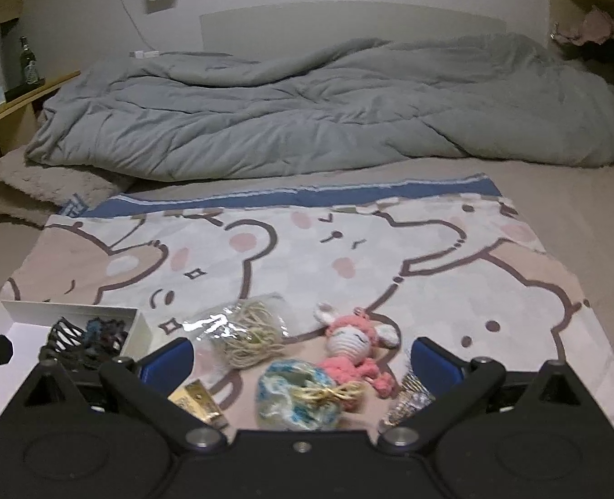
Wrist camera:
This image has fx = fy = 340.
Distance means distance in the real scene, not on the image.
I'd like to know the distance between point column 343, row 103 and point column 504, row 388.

Around 83.1 cm

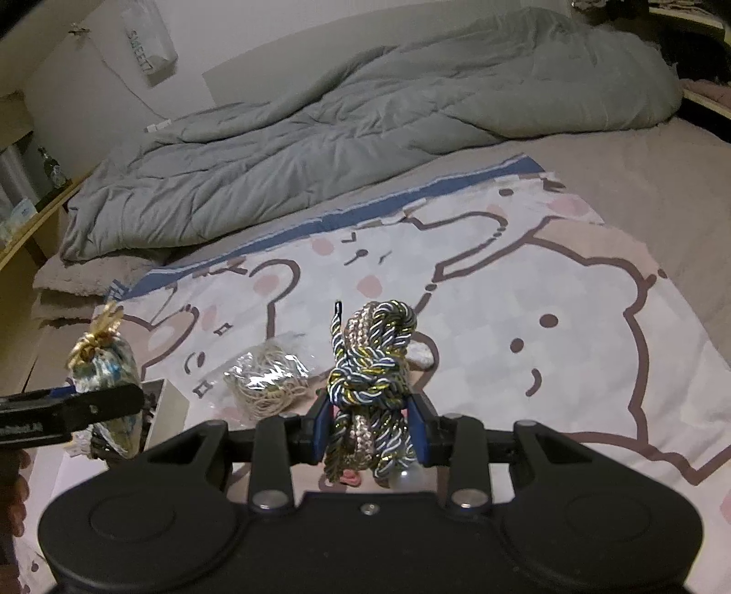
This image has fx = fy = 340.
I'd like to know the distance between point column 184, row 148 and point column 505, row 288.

Around 91.6 cm

